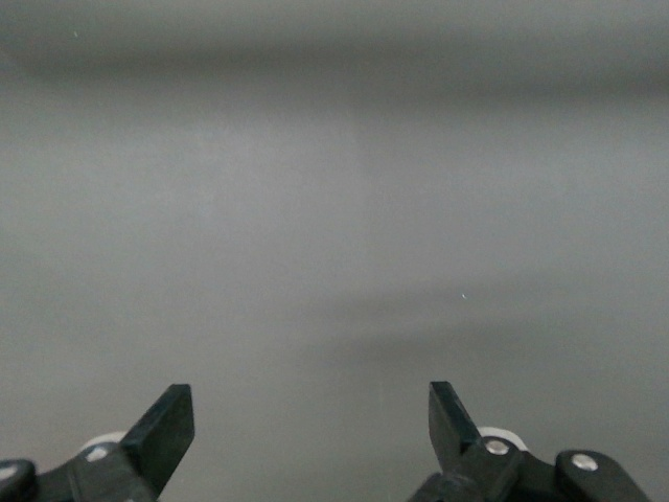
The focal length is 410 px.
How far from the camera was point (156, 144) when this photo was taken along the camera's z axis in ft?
1.76

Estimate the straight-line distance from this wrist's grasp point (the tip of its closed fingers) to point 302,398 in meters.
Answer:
0.45

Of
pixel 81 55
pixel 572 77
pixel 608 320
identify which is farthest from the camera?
pixel 608 320

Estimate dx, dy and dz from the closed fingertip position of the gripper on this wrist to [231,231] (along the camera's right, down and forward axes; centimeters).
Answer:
(-13.5, -9.5, 39.2)

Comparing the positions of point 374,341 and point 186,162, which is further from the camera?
point 374,341

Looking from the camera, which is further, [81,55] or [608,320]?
[608,320]

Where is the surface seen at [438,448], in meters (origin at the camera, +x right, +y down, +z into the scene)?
(0.034, 0.066, 0.138)

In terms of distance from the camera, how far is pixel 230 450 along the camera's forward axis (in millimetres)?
584

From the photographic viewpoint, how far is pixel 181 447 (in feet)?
0.46

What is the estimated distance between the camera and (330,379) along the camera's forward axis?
23.13 inches

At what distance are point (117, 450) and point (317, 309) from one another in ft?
1.52

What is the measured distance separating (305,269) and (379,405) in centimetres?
23.0

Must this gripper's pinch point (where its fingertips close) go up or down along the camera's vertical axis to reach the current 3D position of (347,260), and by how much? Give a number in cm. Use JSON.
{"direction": "up", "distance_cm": 5.5}

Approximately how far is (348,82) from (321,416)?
1.562 feet

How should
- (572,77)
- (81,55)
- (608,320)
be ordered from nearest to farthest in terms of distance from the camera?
(81,55), (572,77), (608,320)

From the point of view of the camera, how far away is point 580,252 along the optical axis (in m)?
0.60

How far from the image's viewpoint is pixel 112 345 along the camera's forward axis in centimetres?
55.5

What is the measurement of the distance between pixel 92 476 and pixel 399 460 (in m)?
0.59

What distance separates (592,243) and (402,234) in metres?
0.29

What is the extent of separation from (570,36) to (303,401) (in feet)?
2.13

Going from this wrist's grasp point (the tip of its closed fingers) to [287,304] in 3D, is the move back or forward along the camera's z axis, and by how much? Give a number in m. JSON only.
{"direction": "forward", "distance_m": 0.408}

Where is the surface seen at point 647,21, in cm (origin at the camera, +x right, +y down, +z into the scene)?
(44.7, -33.8, 58.3)

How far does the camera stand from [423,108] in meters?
0.56

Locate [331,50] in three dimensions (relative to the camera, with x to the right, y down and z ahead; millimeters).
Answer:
(-8, -278, 547)

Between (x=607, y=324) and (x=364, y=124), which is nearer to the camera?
(x=364, y=124)

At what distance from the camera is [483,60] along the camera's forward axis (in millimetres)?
566

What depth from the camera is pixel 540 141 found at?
1.917 ft
